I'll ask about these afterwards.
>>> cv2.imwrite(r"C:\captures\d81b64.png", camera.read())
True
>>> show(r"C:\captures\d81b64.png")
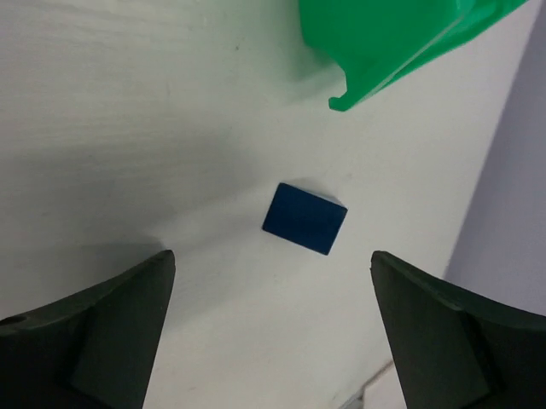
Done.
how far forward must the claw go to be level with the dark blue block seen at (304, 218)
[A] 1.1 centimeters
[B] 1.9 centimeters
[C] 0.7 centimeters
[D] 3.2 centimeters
D
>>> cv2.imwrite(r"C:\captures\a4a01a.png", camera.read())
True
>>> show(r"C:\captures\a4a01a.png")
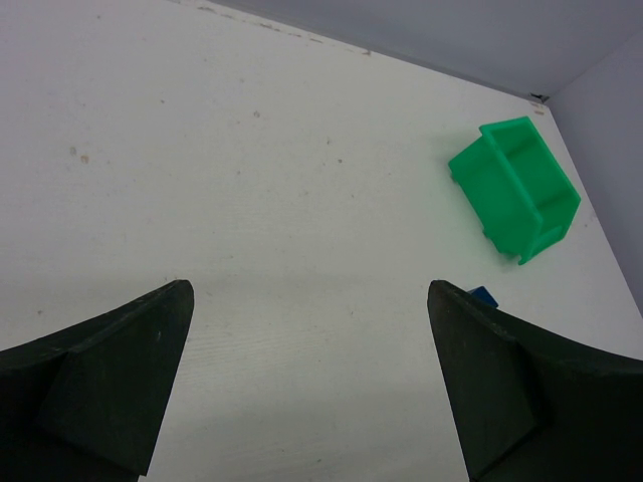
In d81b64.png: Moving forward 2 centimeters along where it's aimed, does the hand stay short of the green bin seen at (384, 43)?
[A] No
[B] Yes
B
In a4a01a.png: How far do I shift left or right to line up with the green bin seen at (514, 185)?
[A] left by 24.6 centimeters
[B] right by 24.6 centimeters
B
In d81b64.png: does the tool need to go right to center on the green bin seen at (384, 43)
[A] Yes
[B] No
A
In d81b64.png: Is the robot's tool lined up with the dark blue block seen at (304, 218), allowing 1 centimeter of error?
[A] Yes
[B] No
B
